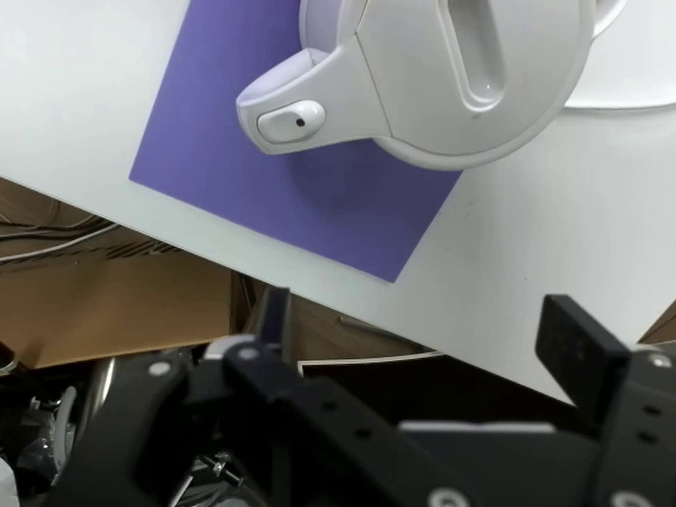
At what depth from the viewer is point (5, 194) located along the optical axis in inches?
44.04

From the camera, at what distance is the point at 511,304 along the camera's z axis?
0.531 meters

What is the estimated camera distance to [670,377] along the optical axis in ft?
0.374

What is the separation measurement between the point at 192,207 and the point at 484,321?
0.311m

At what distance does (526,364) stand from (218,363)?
0.514 metres

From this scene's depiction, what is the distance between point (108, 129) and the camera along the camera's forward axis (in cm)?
40.1

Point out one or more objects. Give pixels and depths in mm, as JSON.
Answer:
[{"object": "kettle", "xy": [424, 85], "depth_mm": 243}, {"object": "purple mat", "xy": [347, 210], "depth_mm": 460}]

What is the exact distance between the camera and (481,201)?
47.7 centimetres

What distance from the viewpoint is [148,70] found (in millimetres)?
387

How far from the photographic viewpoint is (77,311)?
86.0cm

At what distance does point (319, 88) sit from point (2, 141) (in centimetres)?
29.3

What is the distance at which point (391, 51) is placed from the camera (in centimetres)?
23.5

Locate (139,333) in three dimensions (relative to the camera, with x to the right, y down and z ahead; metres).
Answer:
(-0.311, 0.125, 0.798)

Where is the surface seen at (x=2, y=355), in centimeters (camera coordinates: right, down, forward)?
(-45.8, 14.0, 69.0)

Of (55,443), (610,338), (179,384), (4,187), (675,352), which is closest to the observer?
(179,384)

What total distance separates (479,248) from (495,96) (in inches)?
10.42

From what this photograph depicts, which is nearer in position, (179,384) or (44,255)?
(179,384)

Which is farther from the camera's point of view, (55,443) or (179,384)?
(55,443)
